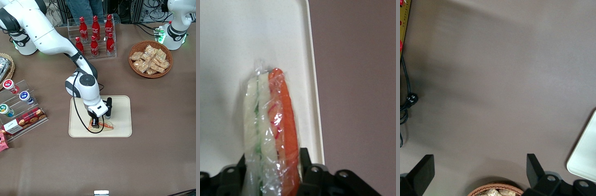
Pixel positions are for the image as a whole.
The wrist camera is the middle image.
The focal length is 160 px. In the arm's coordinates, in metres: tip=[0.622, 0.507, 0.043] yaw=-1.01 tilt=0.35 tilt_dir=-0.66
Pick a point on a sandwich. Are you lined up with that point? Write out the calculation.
Sandwich: at (272, 137)
Going straight down, the gripper lands at: (278, 154)
Error right in the picture ≈ -0.009 m
Error up in the picture ≈ 0.022 m
Picture right, in the arm's axes = (cos(yaw), sin(yaw)) = (cos(-1.01), sin(-1.01)) = (0.532, -0.847)
Picture up, in the arm's axes = (-sin(yaw), cos(yaw)) = (0.847, 0.532)
Move = error right · picture right + error up · picture up = -0.009 · (0.532, -0.847) + 0.022 · (0.847, 0.532) = (0.014, 0.019) m
Goal = tip + move = (0.622, 0.507) + (0.014, 0.019) = (0.636, 0.526) m
Distance to move = √(0.014² + 0.019²) = 0.024 m
Lined up (within 0.02 m)? 0.024 ≥ 0.02, so no
